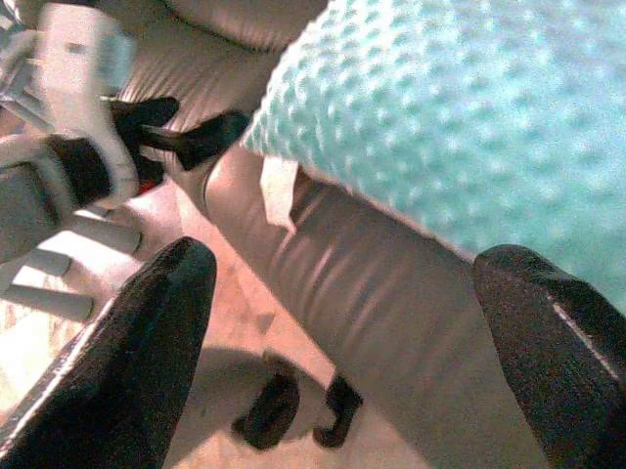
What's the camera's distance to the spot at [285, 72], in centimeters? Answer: 26.9 cm.
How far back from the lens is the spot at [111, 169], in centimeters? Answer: 25.7 cm.
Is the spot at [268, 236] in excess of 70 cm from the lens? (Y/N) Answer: N.
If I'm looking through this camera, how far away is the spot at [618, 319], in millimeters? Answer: 65 mm.
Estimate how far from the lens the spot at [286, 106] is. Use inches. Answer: 10.3 in.
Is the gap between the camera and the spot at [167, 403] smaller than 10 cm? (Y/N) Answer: Y.
